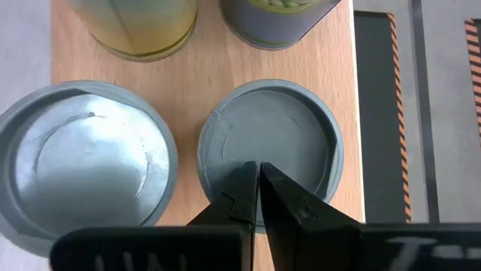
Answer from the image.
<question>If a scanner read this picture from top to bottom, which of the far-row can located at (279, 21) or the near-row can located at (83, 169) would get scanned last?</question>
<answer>The near-row can.</answer>
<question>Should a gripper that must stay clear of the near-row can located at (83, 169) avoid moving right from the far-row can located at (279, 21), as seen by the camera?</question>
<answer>No.</answer>
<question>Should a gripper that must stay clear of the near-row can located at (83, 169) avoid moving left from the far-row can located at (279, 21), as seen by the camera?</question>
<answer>Yes.</answer>
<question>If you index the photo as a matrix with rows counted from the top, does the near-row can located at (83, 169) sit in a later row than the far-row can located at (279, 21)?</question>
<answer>Yes.</answer>
